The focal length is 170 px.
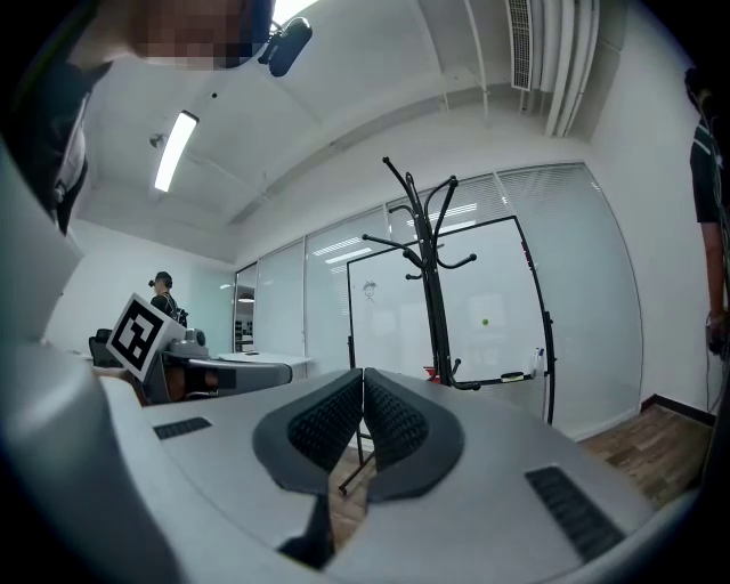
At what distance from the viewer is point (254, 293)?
2531 mm

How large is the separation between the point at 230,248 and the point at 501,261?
4.258 m

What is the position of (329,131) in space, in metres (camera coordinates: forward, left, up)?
(1.760, 0.488, 2.018)

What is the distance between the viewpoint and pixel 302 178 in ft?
7.866

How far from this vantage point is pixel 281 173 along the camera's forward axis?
224.1 centimetres

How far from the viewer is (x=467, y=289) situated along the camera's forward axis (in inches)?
34.09

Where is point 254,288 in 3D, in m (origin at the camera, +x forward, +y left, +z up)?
(2.563, 1.848, -0.013)

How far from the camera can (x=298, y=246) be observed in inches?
85.31

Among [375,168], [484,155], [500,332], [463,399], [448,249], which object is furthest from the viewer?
[375,168]

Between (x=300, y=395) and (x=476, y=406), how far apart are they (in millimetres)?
79

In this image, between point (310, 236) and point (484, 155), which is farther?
point (310, 236)

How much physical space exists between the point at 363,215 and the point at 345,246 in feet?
1.287

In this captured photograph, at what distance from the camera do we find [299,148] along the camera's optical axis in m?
1.929

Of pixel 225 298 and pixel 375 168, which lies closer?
pixel 375 168

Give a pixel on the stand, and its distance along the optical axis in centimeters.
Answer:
(431, 284), 45.9 centimeters

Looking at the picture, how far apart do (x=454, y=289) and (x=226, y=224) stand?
13.806 feet

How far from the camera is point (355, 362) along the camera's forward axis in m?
1.131

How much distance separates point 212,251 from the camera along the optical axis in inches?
105.15
